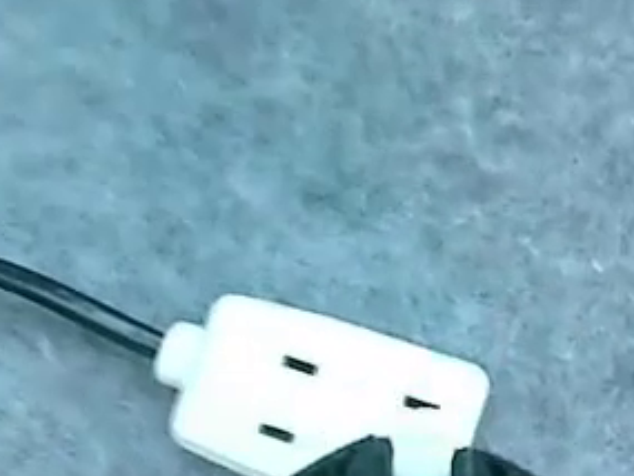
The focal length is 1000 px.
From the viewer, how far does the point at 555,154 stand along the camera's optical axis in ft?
0.575

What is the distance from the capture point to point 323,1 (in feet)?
0.611

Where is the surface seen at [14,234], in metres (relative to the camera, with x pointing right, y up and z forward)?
(-0.057, 0.000, 0.207)

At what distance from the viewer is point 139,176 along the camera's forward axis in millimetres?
199

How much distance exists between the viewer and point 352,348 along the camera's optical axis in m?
0.167

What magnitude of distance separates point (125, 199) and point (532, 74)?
0.080m

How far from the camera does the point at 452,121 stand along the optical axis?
180 mm

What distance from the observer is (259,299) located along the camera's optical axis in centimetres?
19.3

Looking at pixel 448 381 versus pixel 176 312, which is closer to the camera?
pixel 448 381

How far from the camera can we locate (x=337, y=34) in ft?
0.610

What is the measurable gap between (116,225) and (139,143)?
16mm

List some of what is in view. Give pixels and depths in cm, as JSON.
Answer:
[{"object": "white outlet block", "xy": [328, 401], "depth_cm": 16.7}]

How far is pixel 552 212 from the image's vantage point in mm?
176

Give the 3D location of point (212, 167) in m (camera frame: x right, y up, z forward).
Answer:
(-0.019, 0.013, 0.195)

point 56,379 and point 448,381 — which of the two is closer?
point 448,381

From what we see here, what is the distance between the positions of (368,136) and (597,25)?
1.79 inches
